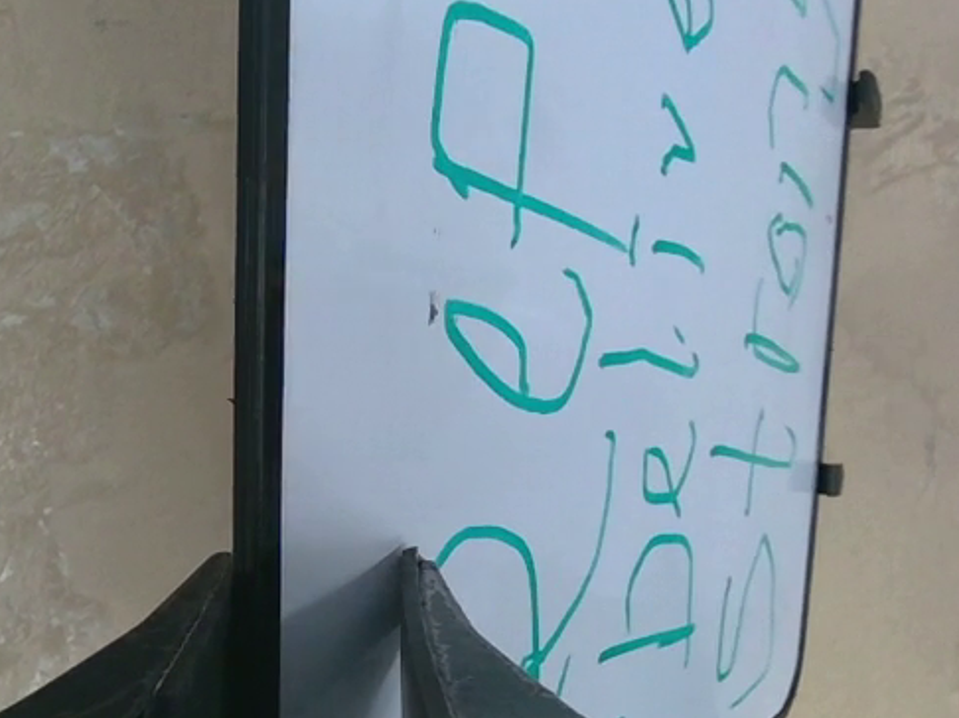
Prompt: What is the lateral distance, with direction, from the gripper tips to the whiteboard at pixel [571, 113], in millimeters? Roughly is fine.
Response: The side-to-side move that centers the gripper on the whiteboard at pixel [571, 113] is 53 millimeters to the right.

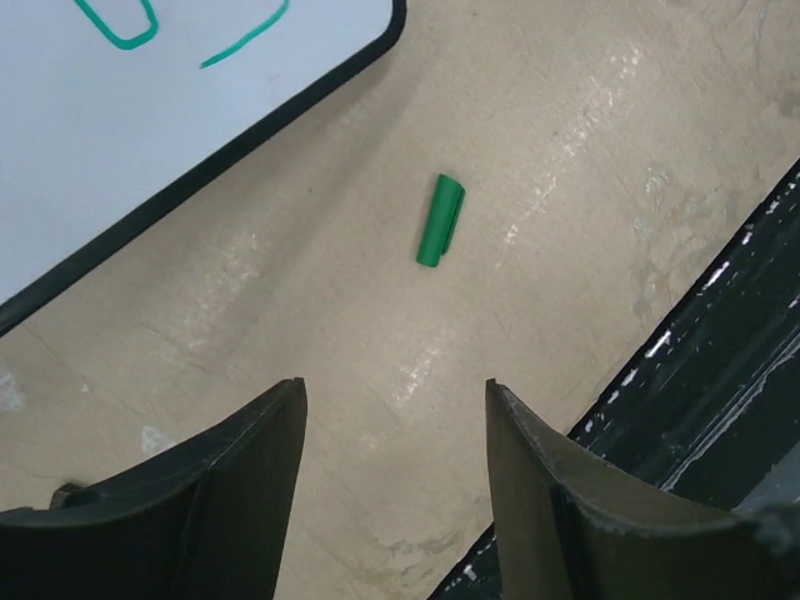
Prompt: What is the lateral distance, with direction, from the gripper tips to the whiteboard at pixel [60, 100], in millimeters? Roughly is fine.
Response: The side-to-side move that centers the gripper on the whiteboard at pixel [60, 100] is 87 millimeters to the left.

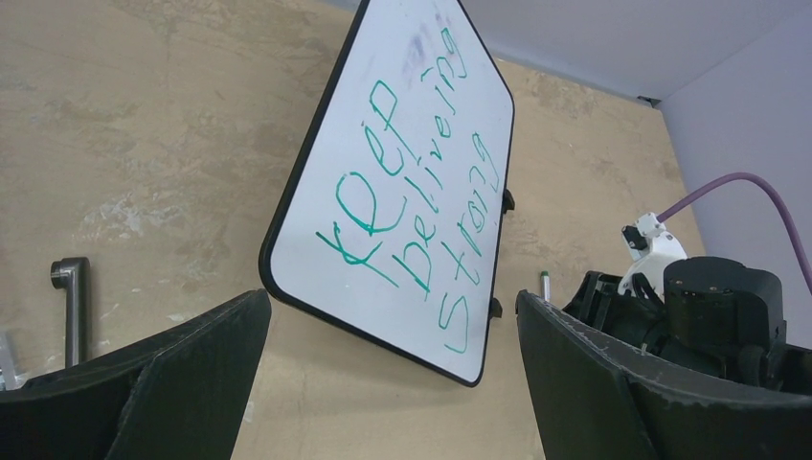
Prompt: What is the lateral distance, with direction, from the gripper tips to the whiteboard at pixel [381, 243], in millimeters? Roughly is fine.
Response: The side-to-side move that centers the gripper on the whiteboard at pixel [381, 243] is 16 millimeters to the left.

